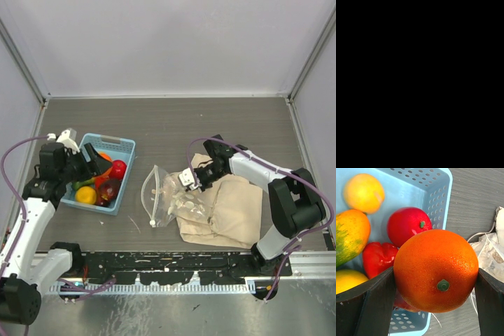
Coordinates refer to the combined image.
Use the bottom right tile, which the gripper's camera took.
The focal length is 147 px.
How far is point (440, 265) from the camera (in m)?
0.111
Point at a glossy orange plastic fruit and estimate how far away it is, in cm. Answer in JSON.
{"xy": [435, 269], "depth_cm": 11.1}
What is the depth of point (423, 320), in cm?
25.1
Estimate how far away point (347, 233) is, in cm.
20.5
